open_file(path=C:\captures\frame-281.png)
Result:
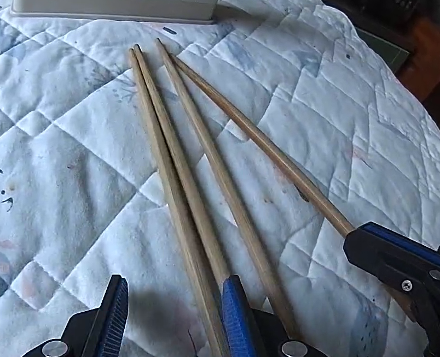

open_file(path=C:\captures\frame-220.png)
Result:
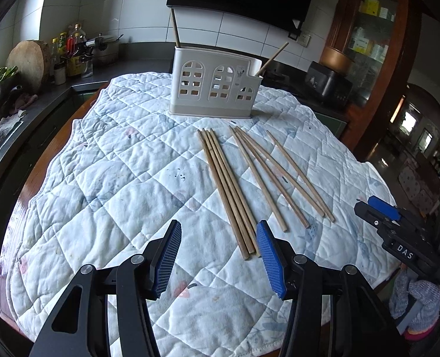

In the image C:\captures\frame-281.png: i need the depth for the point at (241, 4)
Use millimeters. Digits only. 385
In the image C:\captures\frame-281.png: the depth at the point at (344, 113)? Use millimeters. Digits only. 296
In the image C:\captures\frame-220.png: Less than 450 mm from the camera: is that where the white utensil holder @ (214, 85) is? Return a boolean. true
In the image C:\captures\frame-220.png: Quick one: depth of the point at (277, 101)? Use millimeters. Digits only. 592
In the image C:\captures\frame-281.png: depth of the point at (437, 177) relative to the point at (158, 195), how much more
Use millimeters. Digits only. 141
